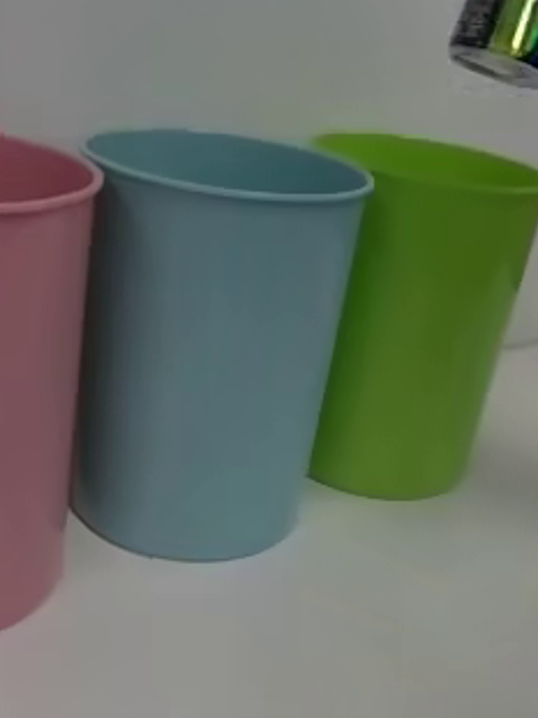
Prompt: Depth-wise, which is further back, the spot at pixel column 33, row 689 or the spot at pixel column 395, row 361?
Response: the spot at pixel column 395, row 361

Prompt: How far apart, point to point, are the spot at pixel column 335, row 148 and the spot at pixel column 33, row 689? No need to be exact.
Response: 16 inches

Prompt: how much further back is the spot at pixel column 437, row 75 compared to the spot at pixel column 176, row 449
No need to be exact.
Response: 9 inches

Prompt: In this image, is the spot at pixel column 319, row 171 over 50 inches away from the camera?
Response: no

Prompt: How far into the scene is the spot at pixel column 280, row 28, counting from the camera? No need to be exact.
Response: 24 inches

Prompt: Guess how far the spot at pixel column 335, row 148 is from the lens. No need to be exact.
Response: 25 inches

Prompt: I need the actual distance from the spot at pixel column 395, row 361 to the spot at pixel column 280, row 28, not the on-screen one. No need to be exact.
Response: 9 inches

